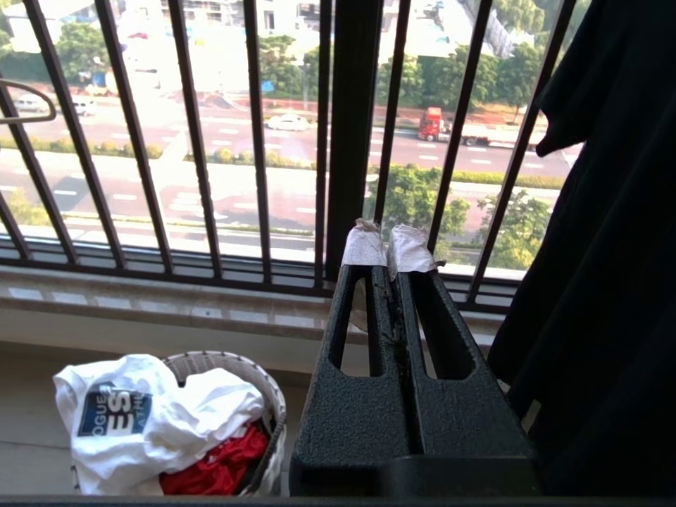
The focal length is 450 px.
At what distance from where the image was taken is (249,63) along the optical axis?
814 millimetres

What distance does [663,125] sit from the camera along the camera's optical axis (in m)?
0.36

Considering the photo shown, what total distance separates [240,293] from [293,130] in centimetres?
45.9

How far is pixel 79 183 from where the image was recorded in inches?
41.57

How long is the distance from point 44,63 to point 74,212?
1.204ft

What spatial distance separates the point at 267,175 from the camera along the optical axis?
1.00 metres

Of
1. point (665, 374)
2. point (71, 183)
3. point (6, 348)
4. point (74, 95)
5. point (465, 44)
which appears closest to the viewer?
point (665, 374)

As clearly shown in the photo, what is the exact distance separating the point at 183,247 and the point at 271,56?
1.794ft

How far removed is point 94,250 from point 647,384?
120.3cm

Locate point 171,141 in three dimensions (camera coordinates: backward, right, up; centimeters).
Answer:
(-95.5, -34.3, 23.0)

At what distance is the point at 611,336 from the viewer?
0.47 metres

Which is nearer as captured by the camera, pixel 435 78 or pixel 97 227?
pixel 435 78

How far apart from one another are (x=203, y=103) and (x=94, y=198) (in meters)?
0.35

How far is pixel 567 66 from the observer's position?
47.9 centimetres

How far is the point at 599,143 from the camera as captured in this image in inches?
17.88

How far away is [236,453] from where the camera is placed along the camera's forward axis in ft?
2.64

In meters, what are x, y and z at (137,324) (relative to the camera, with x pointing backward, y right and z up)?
(-1.177, -0.508, -0.180)

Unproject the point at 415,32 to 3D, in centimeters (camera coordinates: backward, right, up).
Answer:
(-76.7, 13.0, 36.9)

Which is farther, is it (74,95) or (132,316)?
(132,316)

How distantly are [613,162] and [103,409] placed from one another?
33.50 inches

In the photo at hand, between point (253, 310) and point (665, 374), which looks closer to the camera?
point (665, 374)

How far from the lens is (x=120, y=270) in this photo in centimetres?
116.0

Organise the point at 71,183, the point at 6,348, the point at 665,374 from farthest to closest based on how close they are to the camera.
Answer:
the point at 6,348
the point at 71,183
the point at 665,374
